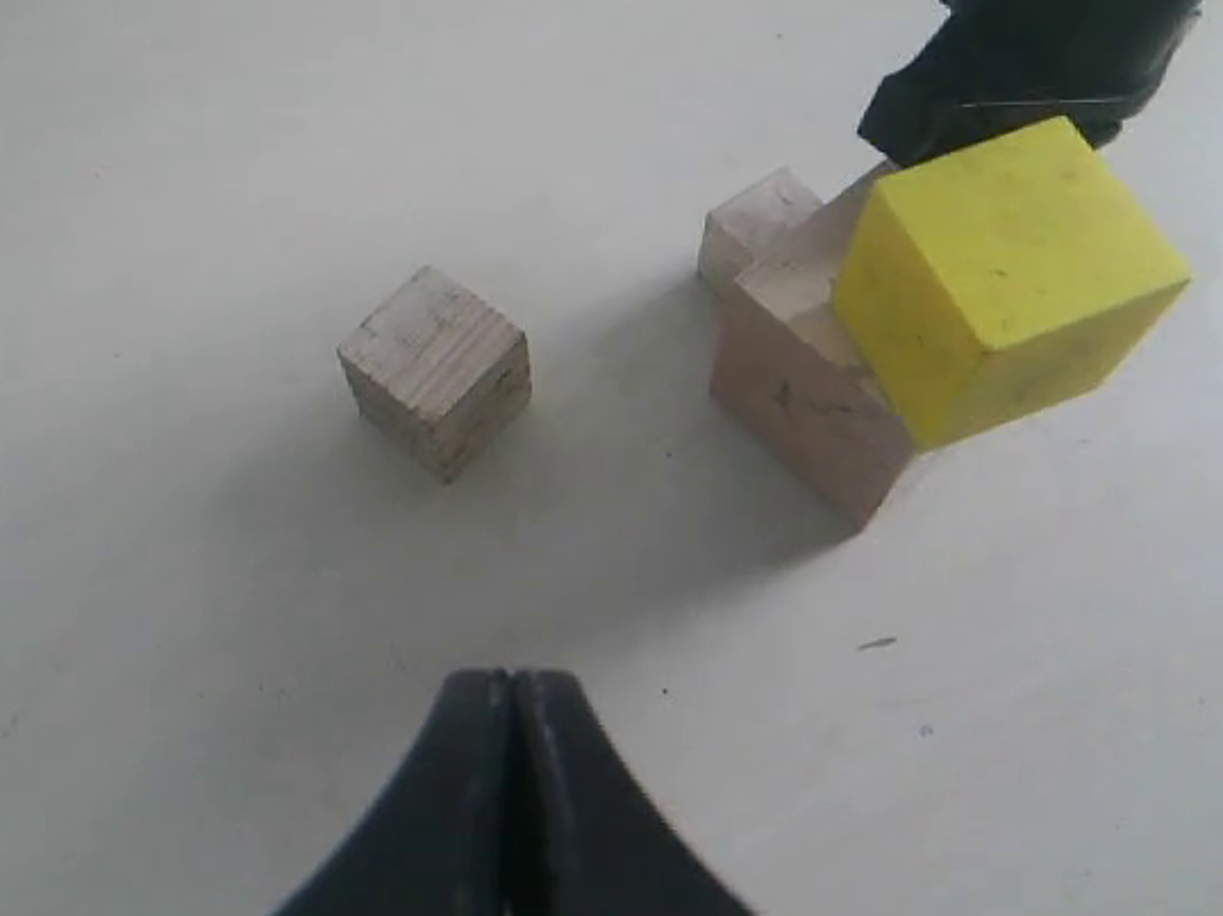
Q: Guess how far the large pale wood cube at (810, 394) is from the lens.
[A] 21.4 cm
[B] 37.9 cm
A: [B] 37.9 cm
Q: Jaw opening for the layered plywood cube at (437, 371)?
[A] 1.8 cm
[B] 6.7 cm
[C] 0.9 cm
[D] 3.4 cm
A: [B] 6.7 cm
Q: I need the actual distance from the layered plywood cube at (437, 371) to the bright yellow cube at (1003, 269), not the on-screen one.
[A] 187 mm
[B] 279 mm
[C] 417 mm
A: [A] 187 mm
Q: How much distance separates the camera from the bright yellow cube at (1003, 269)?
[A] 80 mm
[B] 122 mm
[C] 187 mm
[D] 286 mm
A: [D] 286 mm
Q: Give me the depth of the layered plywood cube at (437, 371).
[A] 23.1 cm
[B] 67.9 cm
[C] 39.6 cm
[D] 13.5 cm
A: [C] 39.6 cm
